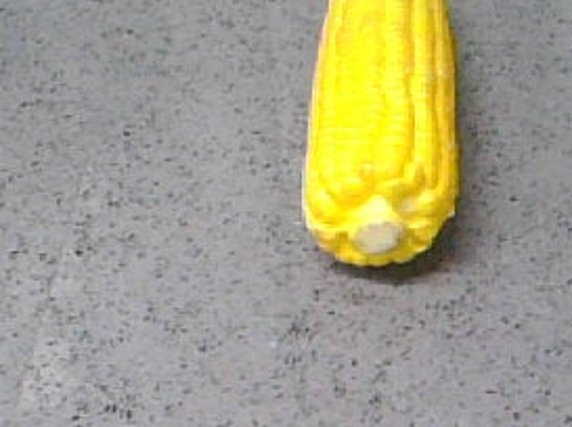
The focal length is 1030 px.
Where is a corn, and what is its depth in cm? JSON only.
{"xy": [382, 162], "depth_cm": 30.9}
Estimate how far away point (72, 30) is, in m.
0.434
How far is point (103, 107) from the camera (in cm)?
40.3
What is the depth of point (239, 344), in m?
0.328
